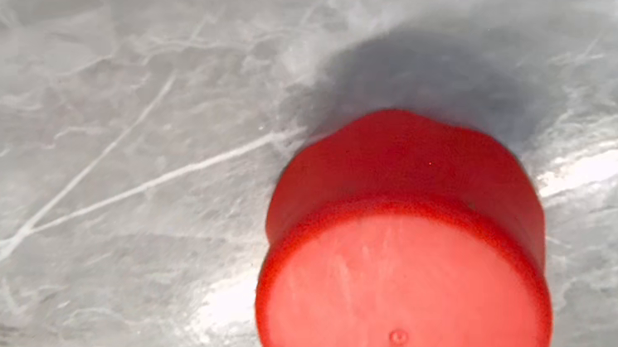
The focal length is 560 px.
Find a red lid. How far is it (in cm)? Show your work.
Location: (402, 298)
Opposite edges: (268, 256), (548, 297)
Apparent span = √((548 − 268)² + (297 − 256)²) = 283 px
Physical span ≈ 5.8 cm
Distance = focal length × physical span / apparent span = 560 × 5.8 / 283 = 11.5 cm
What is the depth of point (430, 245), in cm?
11.1
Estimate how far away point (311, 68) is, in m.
0.13
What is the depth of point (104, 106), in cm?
14.1
